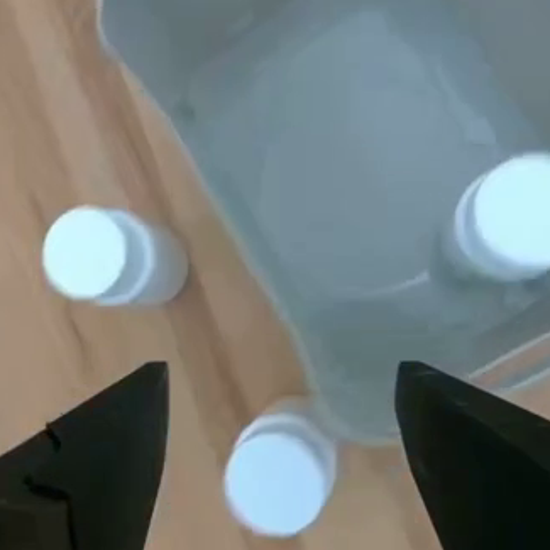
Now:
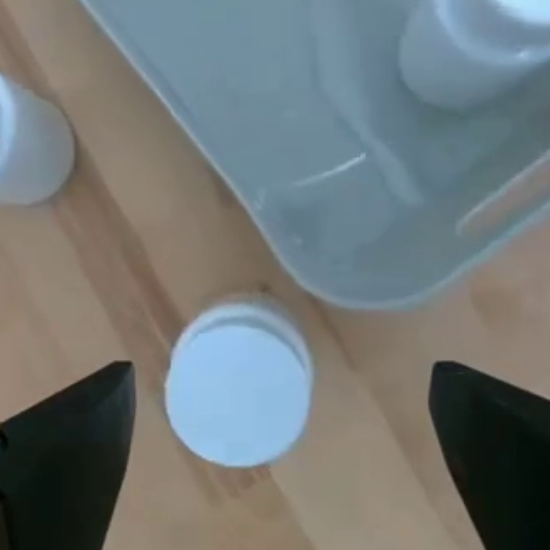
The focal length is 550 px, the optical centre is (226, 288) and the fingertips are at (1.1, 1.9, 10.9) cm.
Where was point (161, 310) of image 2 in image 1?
[235, 399]
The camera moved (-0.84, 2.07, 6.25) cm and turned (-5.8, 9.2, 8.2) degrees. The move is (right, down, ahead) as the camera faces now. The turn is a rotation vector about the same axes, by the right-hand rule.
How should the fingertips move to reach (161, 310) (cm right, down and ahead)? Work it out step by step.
In image 1: (235, 399)
Lens distortion: small
Corrected for the turn = (235, 399) rotated by (5.8, -9.2, -8.2) degrees = (159, 347)
Disparity in y = 347 - 310 = 37 px
Pixels from centre = 347 - 288 = 59 px
Depth = (focal length * move down - pixels from centre * move ahead) / disparity = (550 * 2.07 - 59 * 6.25) / 37 = (1138.5 - 368.75) / 37 = 769.75 / 37 = 20.8 cm
Right of the camera = (x - centre x) * depth / focal length = (161 - 226) * 20.8 / 550 = -2.5 cm
Down from the camera = (y - centre y) * depth / focal length = (310 - 288) * 20.8 / 550 = 0.8 cm
Offset = (right, down, depth) - fingertips = (-2.5, 0.8, 20.8) - (1.1, 1.9, 10.9) = (-3.6, -1.1, 9.9) cm
Between the fingers? no
